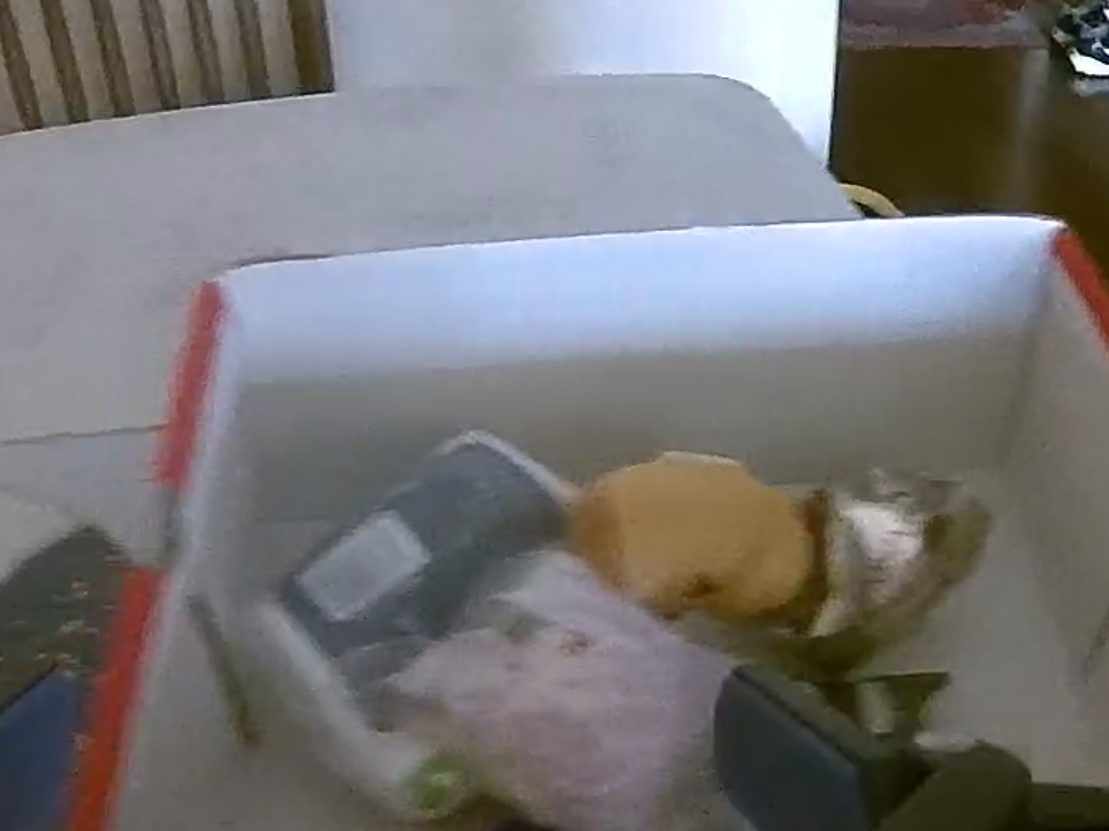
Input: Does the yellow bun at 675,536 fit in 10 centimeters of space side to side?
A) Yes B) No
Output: A)
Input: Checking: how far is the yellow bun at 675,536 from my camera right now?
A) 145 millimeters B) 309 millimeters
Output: B)
